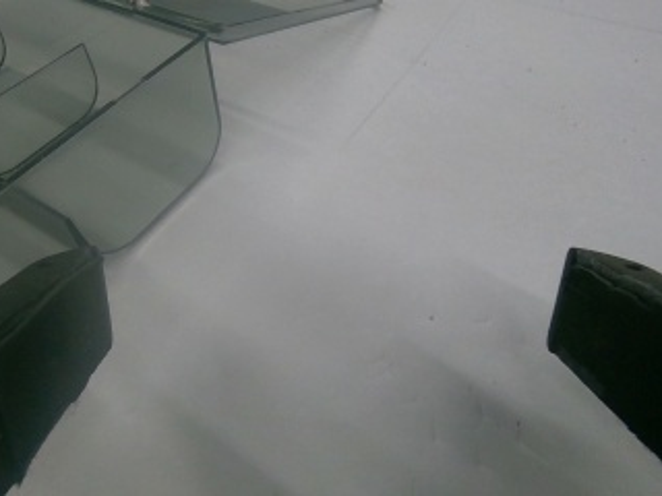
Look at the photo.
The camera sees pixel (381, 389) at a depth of eleven centimetres.
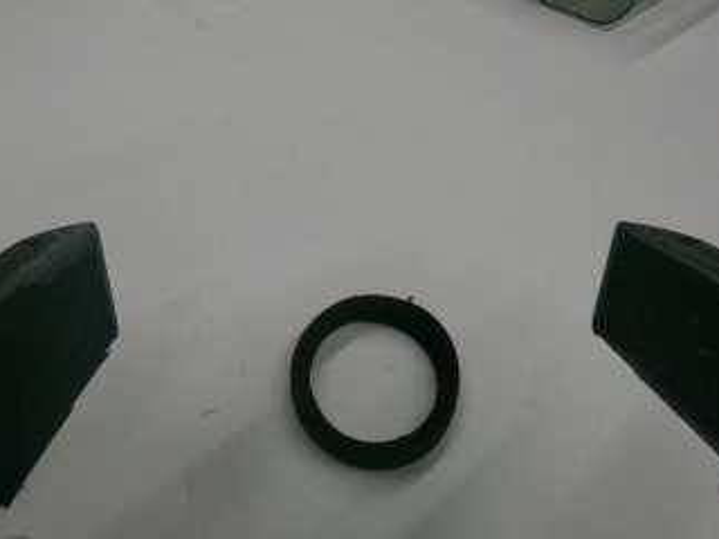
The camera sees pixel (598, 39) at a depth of twenty-seven centimetres.
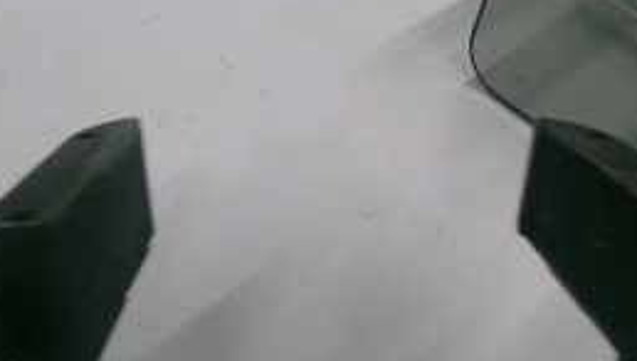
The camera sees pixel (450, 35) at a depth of eighteen centimetres.
